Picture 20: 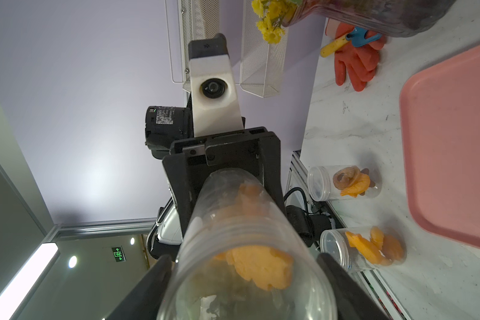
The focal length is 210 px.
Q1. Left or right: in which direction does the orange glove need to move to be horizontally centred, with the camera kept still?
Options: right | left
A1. left

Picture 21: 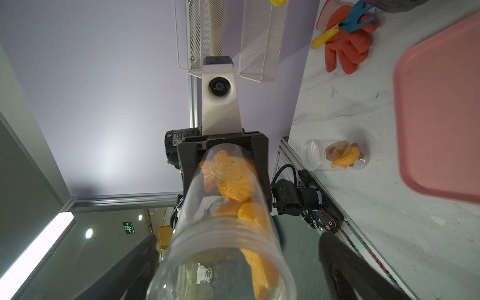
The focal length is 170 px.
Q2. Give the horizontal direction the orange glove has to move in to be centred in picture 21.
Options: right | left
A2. left

